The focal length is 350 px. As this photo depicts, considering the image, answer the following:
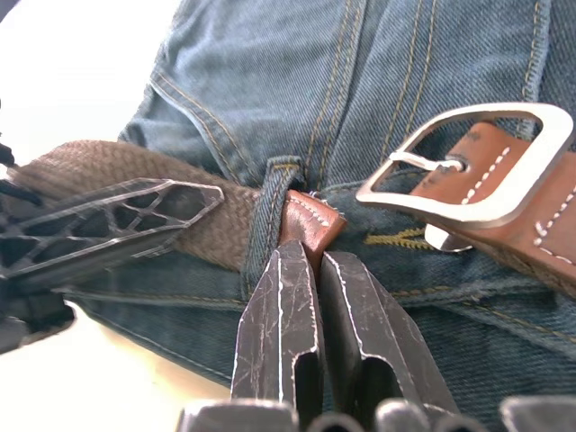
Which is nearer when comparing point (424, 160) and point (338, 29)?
point (424, 160)

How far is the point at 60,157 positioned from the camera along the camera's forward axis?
0.474ft

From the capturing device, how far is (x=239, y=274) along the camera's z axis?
0.13 m

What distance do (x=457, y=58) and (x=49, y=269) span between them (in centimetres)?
16.2

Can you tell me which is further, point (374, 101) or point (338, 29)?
point (338, 29)

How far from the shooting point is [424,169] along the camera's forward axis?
0.11 meters

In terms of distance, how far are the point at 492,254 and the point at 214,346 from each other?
3.81 inches

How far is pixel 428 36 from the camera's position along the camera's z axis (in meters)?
0.13

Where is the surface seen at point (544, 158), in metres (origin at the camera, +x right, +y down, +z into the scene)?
(0.057, -0.013, 0.078)

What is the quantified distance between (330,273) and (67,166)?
119mm

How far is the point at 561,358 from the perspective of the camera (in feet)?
0.26

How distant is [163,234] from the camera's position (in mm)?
129

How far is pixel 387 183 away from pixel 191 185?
0.233ft

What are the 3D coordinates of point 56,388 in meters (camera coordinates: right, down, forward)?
(-0.100, 0.074, 0.149)

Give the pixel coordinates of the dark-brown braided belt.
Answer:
(122,166)

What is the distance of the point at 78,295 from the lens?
0.16m

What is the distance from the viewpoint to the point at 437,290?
9.5cm

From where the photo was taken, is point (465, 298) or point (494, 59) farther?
point (494, 59)

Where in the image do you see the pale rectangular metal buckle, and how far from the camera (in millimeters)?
(477,166), 88 millimeters
